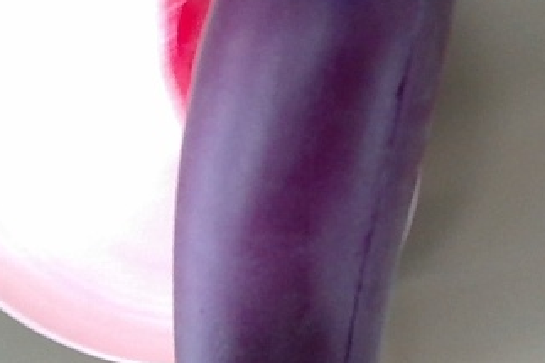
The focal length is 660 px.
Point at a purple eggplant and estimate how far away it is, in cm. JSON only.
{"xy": [326, 32], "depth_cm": 9.6}
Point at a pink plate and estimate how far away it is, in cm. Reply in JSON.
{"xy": [34, 120], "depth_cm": 26.0}
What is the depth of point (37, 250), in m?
0.29
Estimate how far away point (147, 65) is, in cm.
24.7
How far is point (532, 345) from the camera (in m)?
0.32
